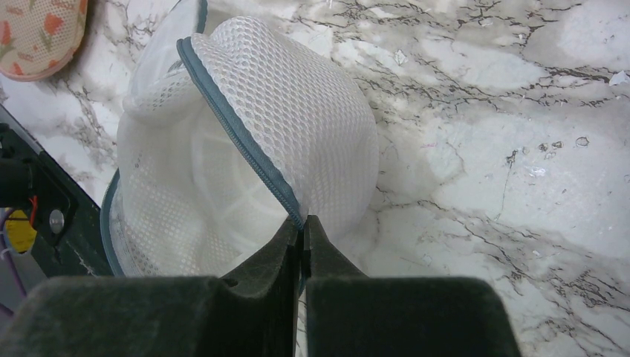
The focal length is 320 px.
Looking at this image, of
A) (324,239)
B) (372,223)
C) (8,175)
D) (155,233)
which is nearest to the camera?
(324,239)

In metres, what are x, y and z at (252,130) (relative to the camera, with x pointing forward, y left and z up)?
(0.126, 0.026, 0.020)

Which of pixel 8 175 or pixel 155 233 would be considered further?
pixel 8 175

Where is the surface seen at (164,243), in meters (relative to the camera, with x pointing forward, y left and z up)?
(0.187, 0.089, -0.037)

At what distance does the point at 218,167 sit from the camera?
21.5 cm

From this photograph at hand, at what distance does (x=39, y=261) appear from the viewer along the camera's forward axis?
16.18 inches

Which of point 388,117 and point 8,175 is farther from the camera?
point 8,175

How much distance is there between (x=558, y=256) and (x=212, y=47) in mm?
217

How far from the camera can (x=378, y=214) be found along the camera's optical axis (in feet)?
0.756

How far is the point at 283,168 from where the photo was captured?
127 mm

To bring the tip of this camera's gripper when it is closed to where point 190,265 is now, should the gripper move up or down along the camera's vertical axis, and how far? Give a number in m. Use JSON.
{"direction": "down", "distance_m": 0.031}

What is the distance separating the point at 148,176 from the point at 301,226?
109mm

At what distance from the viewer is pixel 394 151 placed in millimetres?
227

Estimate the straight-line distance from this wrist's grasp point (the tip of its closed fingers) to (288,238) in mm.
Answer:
40

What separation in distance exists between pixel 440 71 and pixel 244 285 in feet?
0.655

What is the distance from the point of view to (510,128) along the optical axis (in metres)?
0.197

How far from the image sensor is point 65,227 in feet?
1.263

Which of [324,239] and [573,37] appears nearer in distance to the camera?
[324,239]

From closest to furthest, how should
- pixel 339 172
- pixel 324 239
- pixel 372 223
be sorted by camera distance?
pixel 324 239, pixel 339 172, pixel 372 223

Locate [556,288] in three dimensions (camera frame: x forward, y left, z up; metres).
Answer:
(0.186, -0.140, -0.063)

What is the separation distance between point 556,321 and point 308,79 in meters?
0.196

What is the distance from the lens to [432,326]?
0.102 feet

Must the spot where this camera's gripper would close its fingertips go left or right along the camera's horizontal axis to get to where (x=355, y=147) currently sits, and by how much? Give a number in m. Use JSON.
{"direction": "right", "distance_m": 0.027}

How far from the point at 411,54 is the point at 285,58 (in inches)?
4.42

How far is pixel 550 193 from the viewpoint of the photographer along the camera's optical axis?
188 millimetres

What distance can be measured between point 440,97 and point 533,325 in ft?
0.496

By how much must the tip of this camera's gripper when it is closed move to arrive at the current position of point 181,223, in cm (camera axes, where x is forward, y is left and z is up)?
(4.5, 7.5, -0.8)
